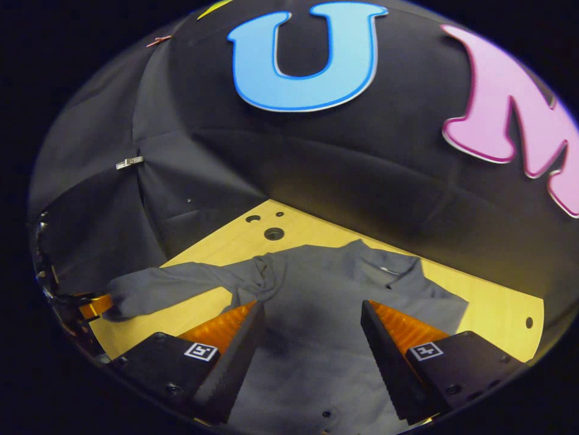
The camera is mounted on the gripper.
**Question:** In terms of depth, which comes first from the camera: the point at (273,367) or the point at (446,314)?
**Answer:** point at (273,367)

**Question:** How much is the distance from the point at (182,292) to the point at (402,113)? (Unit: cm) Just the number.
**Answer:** 54.5

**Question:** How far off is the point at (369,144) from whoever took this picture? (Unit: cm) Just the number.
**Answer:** 27.7

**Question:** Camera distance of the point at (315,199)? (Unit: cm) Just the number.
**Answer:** 48.0

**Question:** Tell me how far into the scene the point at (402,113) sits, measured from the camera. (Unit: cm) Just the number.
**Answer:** 20.2

